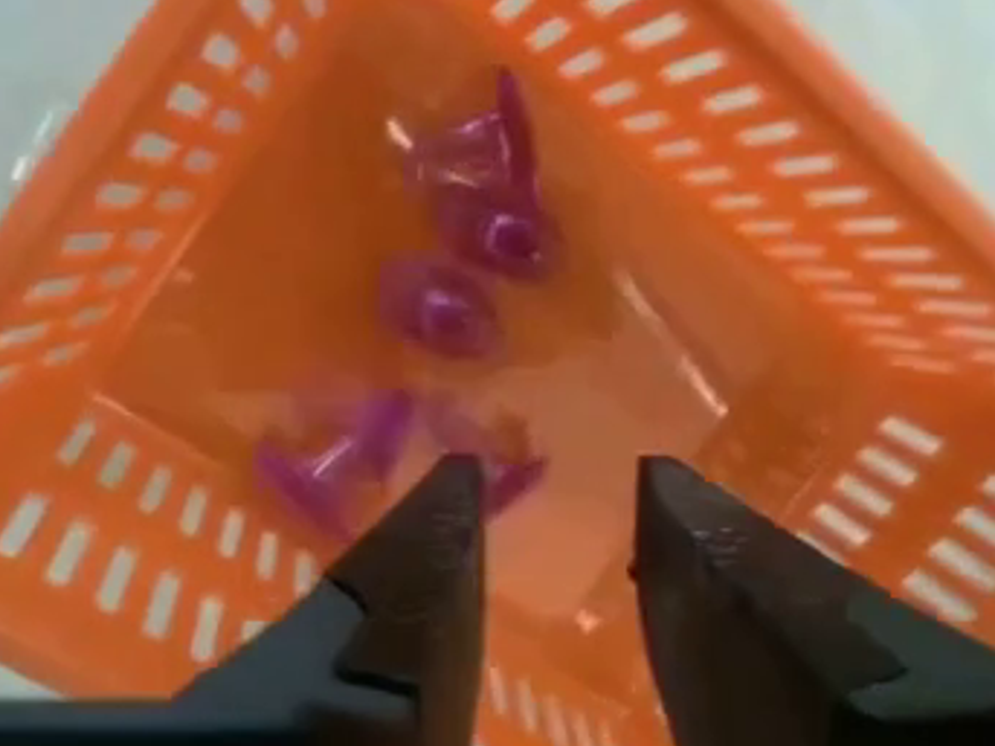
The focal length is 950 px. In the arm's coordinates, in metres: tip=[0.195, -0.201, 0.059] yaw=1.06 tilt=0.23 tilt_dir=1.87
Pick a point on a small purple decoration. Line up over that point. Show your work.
Small purple decoration: at (433, 297)
Going straight down, the gripper lands at: (494, 386)
Gap right in the image ≈ -0.012 m
Gap up in the image ≈ 0.016 m
Image right, in the arm's axes = (cos(yaw), sin(yaw)) = (cos(1.06), sin(1.06)) = (0.489, 0.872)
Image up, in the arm's axes = (-sin(yaw), cos(yaw)) = (-0.872, 0.489)
Move = gap right * image right + gap up * image up = -0.012 * (0.489, 0.872) + 0.016 * (-0.872, 0.489) = (-0.020, -0.003) m
New position = tip + move = (0.195, -0.201) + (-0.020, -0.003) = (0.175, -0.204) m
Distance to move = sqrt((-0.020)^2 + (-0.003)^2) = 0.02022 m
Lined up already (within 0.02 m)? 0.02022 >= 0.02, so no
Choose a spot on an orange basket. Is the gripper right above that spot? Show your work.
Orange basket: at (796, 326)
Going straight down, the gripper lands at: (494, 386)
Gap right in the image ≈ 0.058 m
Gap up in the image ≈ 0.009 m
Image right, in the arm's axes = (cos(yaw), sin(yaw)) = (cos(1.06), sin(1.06)) = (0.489, 0.872)
Image up, in the arm's axes = (-sin(yaw), cos(yaw)) = (-0.872, 0.489)
Move = gap right * image right + gap up * image up = 0.058 * (0.489, 0.872) + 0.009 * (-0.872, 0.489) = (0.021, 0.055) m
New position = tip + move = (0.195, -0.201) + (0.021, 0.055) = (0.216, -0.146) m
Distance to move = sqrt(0.021^2 + 0.055^2) = 0.059 m
Lined up (within 0.02 m)? 0.059 >= 0.02, so no
